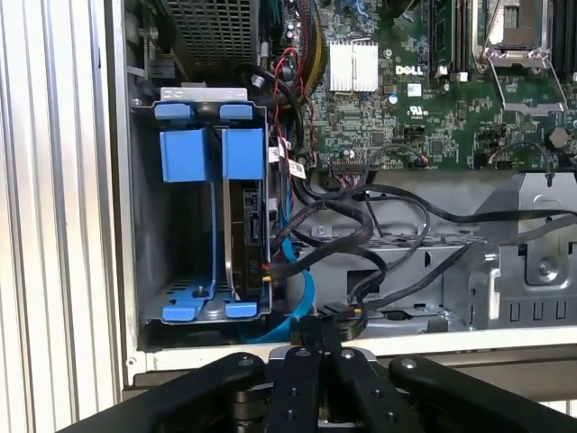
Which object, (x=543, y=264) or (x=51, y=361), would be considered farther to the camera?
(x=543, y=264)

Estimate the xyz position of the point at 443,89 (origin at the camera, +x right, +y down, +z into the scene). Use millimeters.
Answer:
(146, -124, 334)

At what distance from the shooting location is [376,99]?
1.075ft

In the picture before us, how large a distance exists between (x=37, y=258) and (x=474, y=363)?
35.4cm

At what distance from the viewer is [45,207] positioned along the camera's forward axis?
318 millimetres

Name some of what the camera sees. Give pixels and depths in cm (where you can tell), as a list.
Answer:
- black wire connector (344, 311)
- blue wire (306, 293)
- disk (248, 226): 19.3 cm

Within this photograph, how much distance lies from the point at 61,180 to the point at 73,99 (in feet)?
0.242

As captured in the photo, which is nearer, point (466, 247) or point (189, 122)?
point (189, 122)

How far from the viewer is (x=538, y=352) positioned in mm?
198

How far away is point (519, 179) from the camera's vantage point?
0.270 metres

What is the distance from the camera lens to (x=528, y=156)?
1.141 feet

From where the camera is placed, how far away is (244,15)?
8.12 inches

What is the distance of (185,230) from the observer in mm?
294

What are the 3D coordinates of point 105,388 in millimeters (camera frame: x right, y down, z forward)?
(-96, 88, 186)

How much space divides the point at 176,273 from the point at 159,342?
0.300 feet

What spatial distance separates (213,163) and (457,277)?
0.177m

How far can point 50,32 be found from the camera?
1.025ft

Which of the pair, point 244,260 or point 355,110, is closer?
point 244,260
